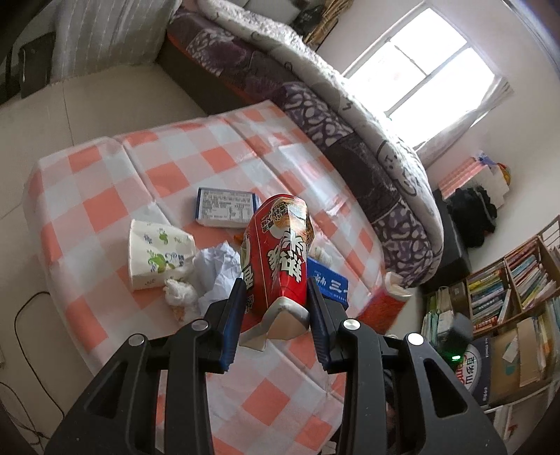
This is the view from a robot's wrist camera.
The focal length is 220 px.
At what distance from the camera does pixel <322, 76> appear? ~25.0 in.
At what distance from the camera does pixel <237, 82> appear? ~25.3 in.
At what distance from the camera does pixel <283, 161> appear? ~18.7 in.
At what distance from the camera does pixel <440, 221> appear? ~25.9 in.
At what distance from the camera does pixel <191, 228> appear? ~11.3 in.
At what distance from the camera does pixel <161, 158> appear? ~12.0 in.
